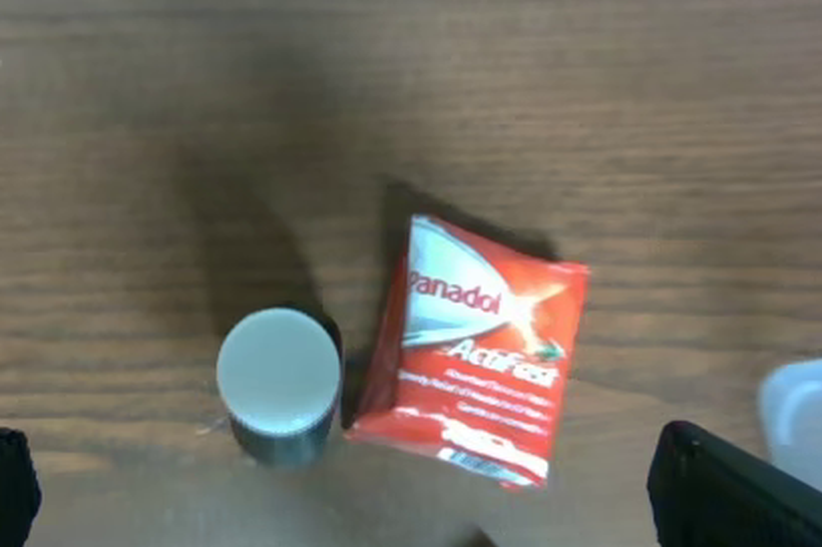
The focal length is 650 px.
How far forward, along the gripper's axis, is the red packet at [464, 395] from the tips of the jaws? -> 10.4 cm.
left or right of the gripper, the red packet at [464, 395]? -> Right, that's it.
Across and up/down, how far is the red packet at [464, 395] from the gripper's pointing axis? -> You'd move 4.8 cm right and 7.7 cm down.
